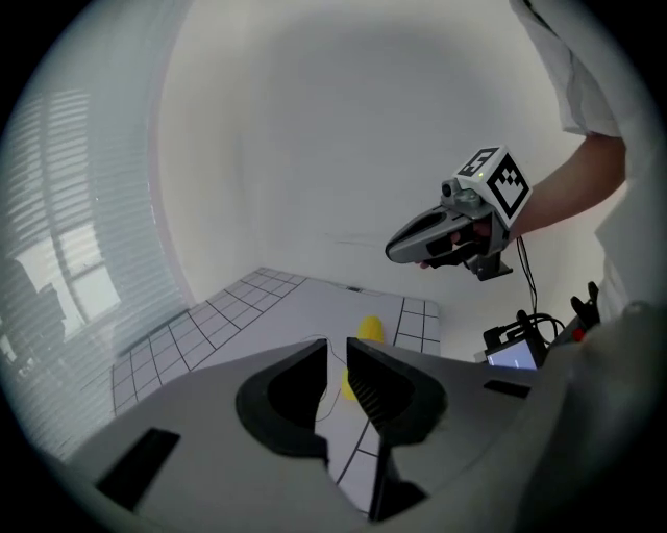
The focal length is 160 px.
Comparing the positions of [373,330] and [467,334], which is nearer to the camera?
[373,330]

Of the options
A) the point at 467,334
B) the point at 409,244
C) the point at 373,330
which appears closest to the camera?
the point at 409,244

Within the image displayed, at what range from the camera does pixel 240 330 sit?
0.297 metres

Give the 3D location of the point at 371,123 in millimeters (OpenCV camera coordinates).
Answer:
(77, -303, 266)

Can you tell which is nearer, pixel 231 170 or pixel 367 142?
pixel 367 142

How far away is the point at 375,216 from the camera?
0.342 metres

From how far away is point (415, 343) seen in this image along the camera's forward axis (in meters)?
0.251

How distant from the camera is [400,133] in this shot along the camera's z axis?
0.827ft

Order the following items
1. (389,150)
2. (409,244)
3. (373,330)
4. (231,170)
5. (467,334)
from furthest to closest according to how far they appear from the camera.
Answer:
(231,170), (467,334), (389,150), (373,330), (409,244)

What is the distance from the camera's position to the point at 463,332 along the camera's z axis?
1.095 ft

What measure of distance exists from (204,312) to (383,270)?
0.488 meters

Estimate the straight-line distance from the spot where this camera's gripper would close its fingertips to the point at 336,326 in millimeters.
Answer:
210

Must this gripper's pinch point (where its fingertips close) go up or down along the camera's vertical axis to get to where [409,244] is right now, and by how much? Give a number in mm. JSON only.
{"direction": "up", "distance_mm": 76}

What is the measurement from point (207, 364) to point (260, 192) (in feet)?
1.612

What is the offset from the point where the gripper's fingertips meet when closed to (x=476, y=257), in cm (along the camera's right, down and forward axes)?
(16.9, -6.2, 4.8)

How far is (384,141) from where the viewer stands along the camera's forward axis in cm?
27.2

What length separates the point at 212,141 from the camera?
13.00 inches

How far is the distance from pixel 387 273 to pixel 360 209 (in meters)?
0.168

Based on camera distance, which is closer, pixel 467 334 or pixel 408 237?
pixel 408 237

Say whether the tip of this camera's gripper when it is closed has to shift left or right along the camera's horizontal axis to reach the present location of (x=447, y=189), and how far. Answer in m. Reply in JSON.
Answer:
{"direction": "right", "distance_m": 0.136}

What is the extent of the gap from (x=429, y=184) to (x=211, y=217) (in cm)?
58.0

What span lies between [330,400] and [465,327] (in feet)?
1.241

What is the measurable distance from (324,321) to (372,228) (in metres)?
0.235

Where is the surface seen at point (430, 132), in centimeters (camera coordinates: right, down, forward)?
(18.7, -26.0, 22.6)

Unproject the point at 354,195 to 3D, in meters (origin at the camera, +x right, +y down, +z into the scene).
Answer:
(0.044, -0.160, 0.345)

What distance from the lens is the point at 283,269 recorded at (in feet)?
1.766

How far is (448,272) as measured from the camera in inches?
12.23
